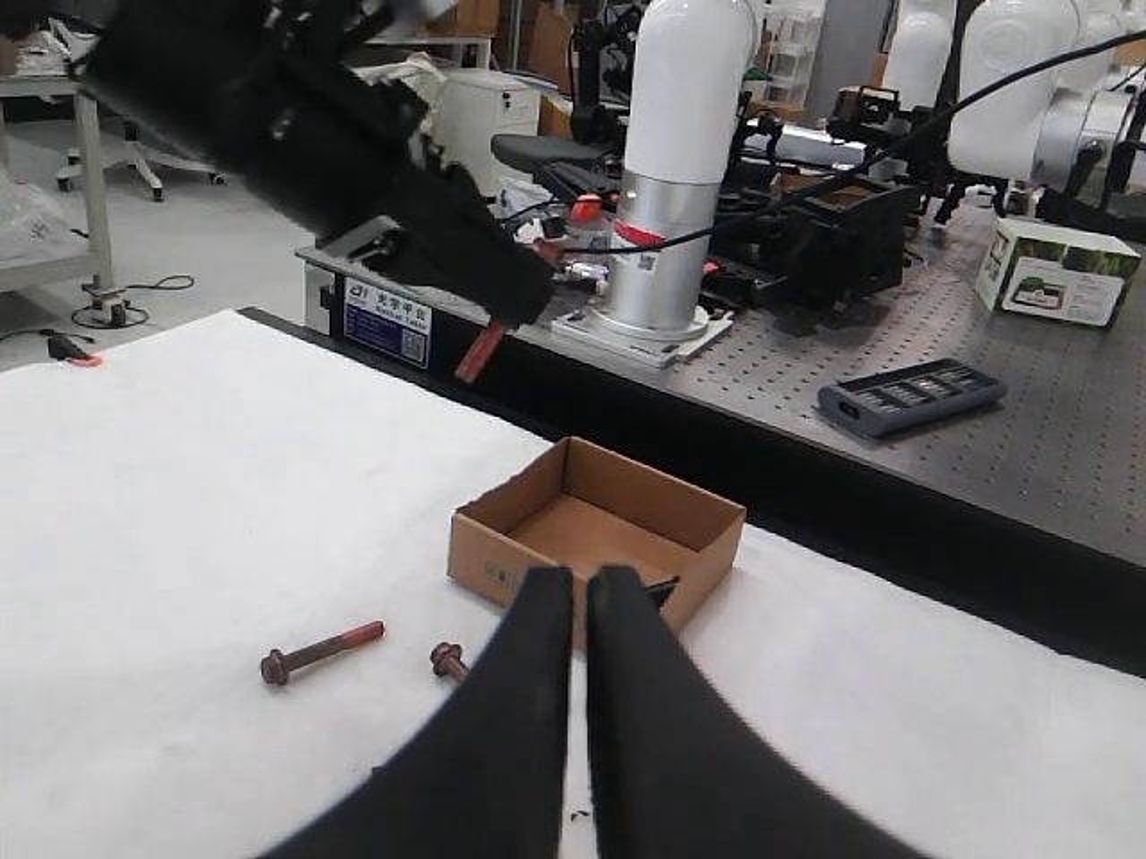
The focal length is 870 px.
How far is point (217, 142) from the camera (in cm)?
31.8
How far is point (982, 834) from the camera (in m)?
0.464
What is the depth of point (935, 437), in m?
0.722
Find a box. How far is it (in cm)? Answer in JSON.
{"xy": [600, 527], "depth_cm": 66.9}
